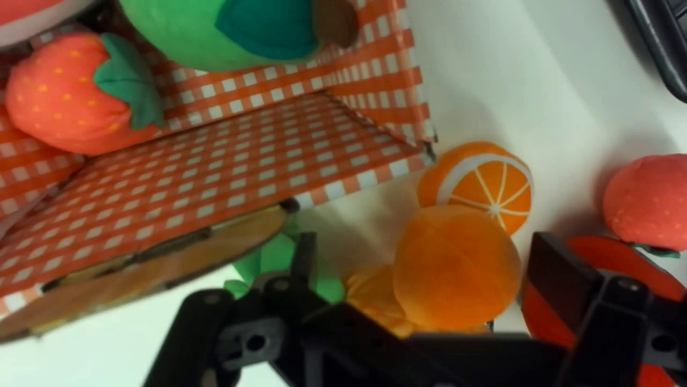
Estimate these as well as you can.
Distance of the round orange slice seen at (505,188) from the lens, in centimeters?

Somewhere near 18.1 cm.

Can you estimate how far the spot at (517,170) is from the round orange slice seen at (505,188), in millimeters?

My estimate is 11 mm.

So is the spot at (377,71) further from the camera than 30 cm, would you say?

Nope

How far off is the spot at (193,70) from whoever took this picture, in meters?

That's 0.198 m.

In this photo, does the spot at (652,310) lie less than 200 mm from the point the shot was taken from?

Yep

